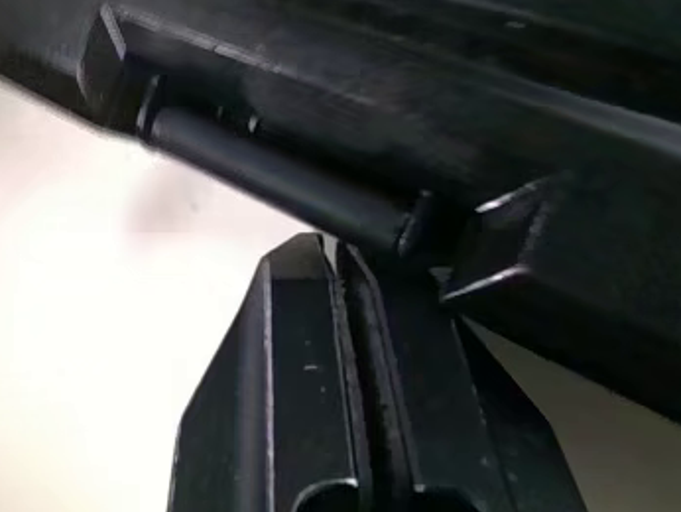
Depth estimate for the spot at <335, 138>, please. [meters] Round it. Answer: approximately 0.07 meters
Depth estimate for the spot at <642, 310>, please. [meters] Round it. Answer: approximately 0.06 meters
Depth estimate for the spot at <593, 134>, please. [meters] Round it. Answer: approximately 0.06 meters
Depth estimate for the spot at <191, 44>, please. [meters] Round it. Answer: approximately 0.08 meters
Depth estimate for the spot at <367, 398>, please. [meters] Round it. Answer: approximately 0.07 meters
